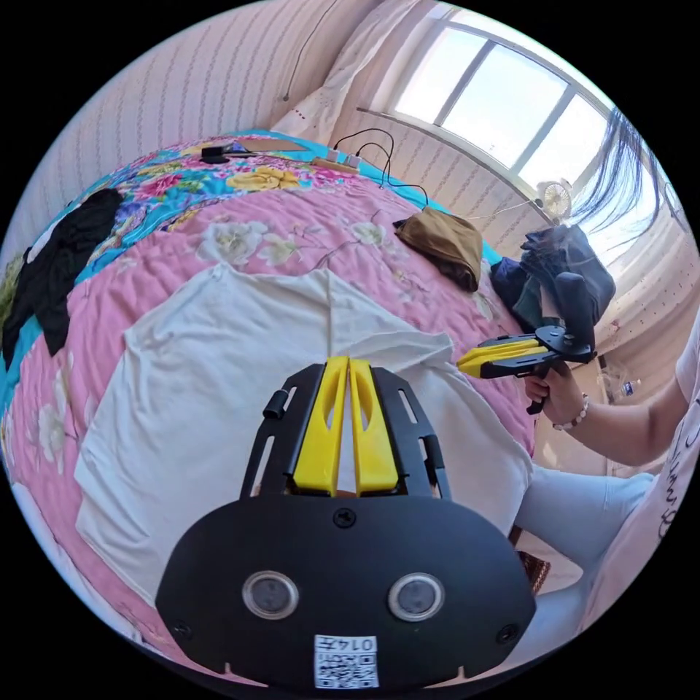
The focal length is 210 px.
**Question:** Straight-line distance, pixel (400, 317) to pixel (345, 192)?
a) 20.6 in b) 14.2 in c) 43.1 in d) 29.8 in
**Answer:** a

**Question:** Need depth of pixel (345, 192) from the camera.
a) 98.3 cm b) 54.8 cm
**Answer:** b

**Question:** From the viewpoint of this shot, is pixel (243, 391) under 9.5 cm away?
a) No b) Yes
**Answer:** a

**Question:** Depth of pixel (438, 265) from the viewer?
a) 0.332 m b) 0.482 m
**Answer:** b

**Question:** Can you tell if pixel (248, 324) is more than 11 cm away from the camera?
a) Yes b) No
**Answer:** a

